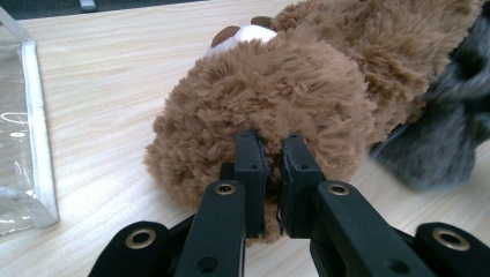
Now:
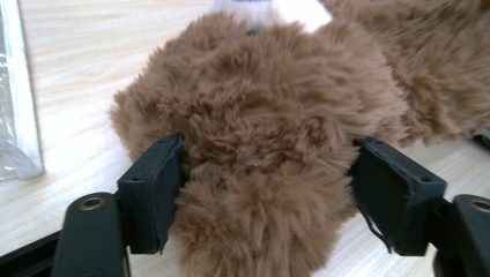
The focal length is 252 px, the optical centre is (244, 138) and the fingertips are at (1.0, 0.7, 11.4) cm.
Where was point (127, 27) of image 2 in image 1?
[134, 79]
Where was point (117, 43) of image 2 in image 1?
[125, 94]
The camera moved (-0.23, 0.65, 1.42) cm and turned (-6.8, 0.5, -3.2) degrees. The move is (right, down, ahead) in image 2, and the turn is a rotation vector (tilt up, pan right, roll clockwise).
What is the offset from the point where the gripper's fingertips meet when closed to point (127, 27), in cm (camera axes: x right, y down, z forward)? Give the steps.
Match in image 1: (134, 79)
Lens distortion: small
Corrected for the turn = (134, 79) rotated by (6.8, -0.5, 3.2) degrees = (132, 40)
Parallax in y = 40 - 27 = 13 px
Pixels from centre = 40 - 138 = -98 px
Depth = (focal length * move down - pixels from centre * move ahead) / parallax = (252 * 0.65 - (-98) * 1.42) / 13 = (163.8 - (-139.16)) / 13 = 302.96 / 13 = 23.3 cm
Right of the camera ~ -11.0 cm
Down from the camera ~ -10.5 cm
Offset = (right, down, depth) - fingertips = (-11.0, -10.5, 23.3) - (1.0, 0.7, 11.4) = (-12.0, -11.2, 11.9) cm
If I closed now, would that point be between the fingertips? no
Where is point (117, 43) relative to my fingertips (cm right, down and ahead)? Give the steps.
Match in image 1: (125, 94)
Lens distortion: small, but the parallax is too slight for a reliable depth
Depth ~ 21.5 cm
Right of the camera ~ -11.0 cm
Down from the camera ~ -8.2 cm
Offset = (right, down, depth) - fingertips = (-11.0, -8.2, 21.5) - (1.0, 0.7, 11.4) = (-12.0, -8.9, 10.1) cm
If I closed now, would that point be between the fingertips? no
